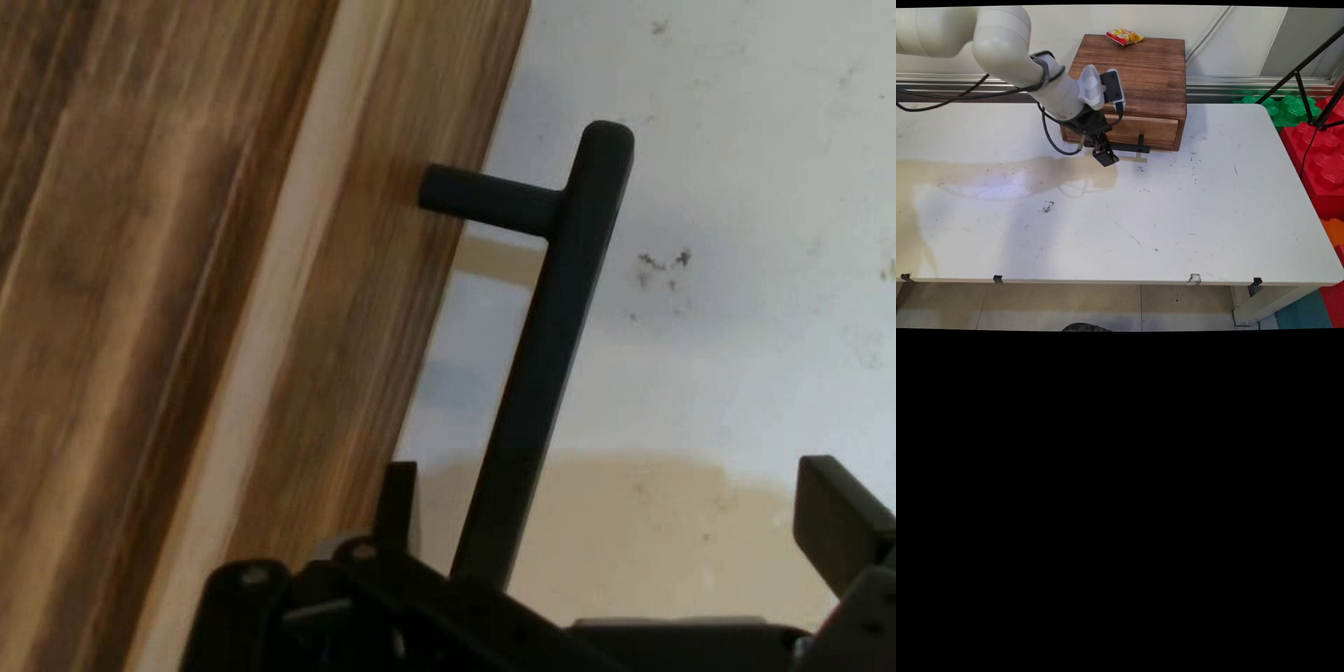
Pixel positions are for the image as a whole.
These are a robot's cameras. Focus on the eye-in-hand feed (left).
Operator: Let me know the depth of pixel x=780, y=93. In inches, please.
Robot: 11.7 in
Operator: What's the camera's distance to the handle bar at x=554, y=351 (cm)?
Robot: 23.4 cm
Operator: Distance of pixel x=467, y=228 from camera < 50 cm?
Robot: yes
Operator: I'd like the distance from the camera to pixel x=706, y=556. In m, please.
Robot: 0.279 m
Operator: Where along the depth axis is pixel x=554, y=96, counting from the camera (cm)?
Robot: 31.9 cm
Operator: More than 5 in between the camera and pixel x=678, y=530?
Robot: yes
